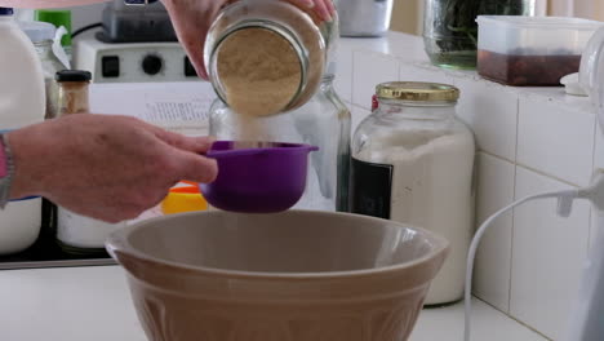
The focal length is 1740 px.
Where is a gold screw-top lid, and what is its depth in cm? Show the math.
Location: (417, 92)
Edge pixels: (376, 89), (458, 93)
Span in pixels = √((458 - 376)² + (93 - 89)²) = 82 px
True span ≈ 9.1 cm
Depth = focal length · true span / span in pixels = 1740 · 9.1 / 82 = 193.1 cm
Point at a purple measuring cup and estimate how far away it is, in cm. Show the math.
Location: (257, 176)
Edge pixels: (200, 184), (306, 168)
Span in pixels = √((306 - 200)² + (184 - 168)²) = 107 px
True span ≈ 10.1 cm
Depth = focal length · true span / span in pixels = 1740 · 10.1 / 107 = 164.2 cm
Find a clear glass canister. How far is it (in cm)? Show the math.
Location: (417, 172)
Edge pixels: (394, 84), (453, 301)
Span in pixels = √((453 - 394)² + (301 - 84)²) = 225 px
True span ≈ 24.9 cm
Depth = focal length · true span / span in pixels = 1740 · 24.9 / 225 = 192.6 cm
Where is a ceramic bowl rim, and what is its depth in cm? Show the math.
Location: (240, 274)
Edge pixels: (106, 246), (447, 251)
Span in pixels = √((447 - 106)² + (251 - 246)²) = 341 px
True span ≈ 30.7 cm
Depth = focal length · true span / span in pixels = 1740 · 30.7 / 341 = 156.7 cm
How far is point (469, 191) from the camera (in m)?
1.942
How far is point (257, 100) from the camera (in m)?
1.727
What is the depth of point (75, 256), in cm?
212.9
